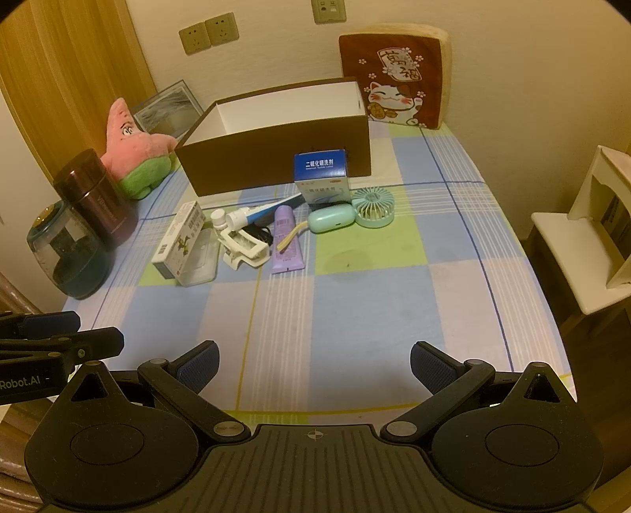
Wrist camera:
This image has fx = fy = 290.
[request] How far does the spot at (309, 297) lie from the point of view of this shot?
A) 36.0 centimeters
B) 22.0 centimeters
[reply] A
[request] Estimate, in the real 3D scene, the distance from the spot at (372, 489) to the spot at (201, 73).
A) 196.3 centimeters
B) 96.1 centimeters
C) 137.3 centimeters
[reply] B
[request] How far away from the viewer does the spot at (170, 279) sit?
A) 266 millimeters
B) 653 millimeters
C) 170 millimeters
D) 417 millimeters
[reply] D
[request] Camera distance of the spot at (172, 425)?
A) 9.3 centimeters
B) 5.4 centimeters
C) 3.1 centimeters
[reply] B
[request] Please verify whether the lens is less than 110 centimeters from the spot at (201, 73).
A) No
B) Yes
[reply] B
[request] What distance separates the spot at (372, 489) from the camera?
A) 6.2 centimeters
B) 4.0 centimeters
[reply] B
